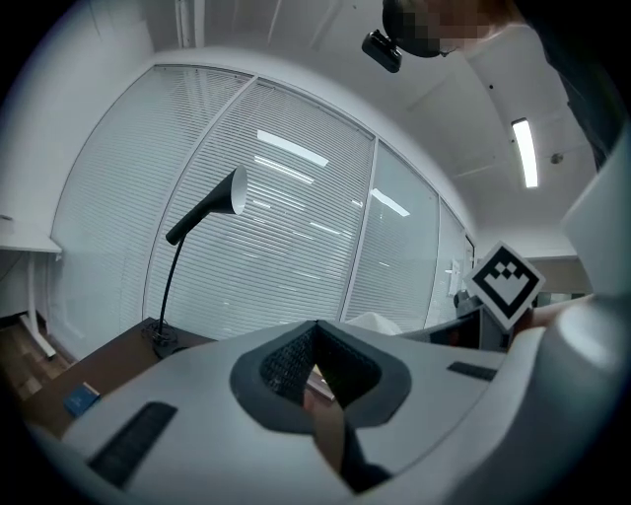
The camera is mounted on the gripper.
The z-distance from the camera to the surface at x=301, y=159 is 80 centimeters.
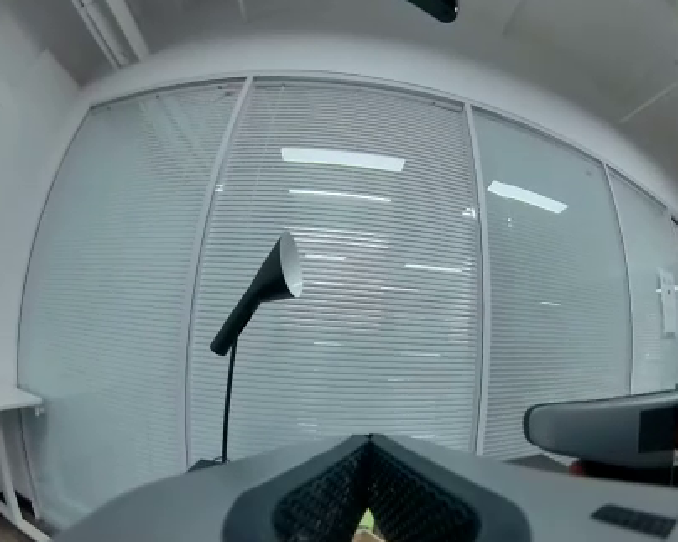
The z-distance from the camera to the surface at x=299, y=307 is 85 centimeters.
